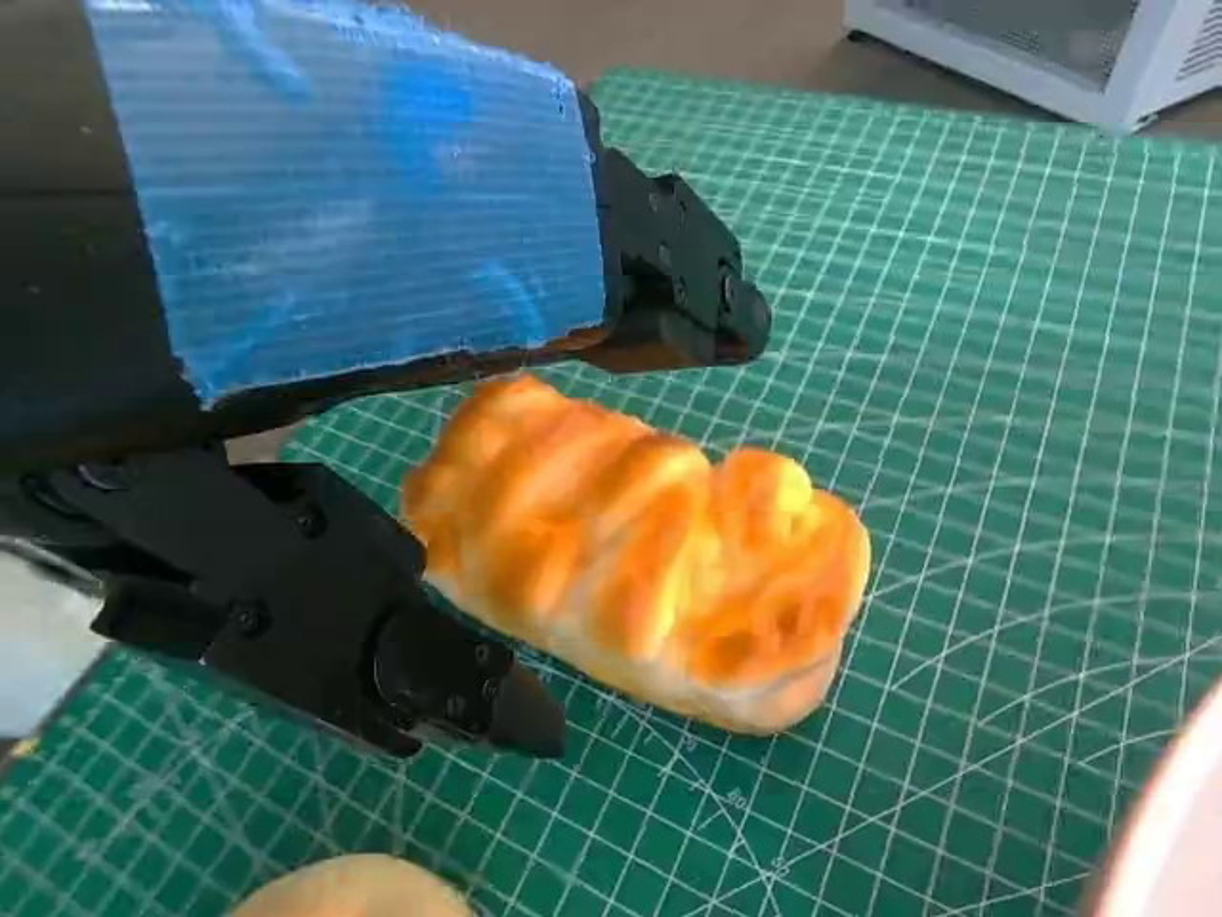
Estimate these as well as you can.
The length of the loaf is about 0.104 m.
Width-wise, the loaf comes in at 0.055 m.
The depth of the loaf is 0.154 m.
